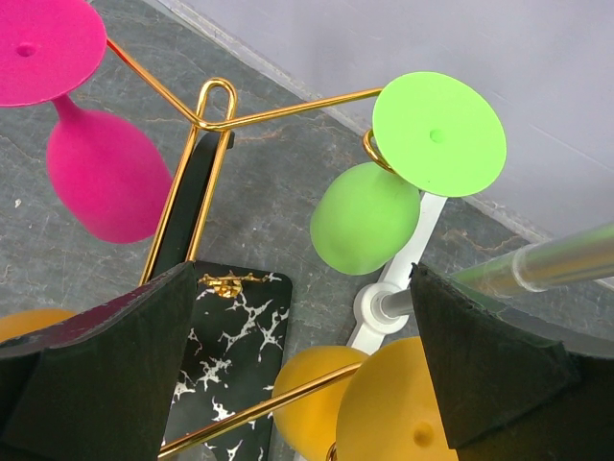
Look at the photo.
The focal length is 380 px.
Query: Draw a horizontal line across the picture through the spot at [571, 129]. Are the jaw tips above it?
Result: no
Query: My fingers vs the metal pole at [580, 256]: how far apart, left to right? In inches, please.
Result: right by 4.6 in
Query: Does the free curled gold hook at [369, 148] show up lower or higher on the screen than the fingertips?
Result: higher
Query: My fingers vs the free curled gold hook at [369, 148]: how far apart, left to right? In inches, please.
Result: right by 1.4 in
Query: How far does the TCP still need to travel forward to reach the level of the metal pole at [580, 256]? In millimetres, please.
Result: around 9 mm
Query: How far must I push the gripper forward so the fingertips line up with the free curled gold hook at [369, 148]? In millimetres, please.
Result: around 74 mm
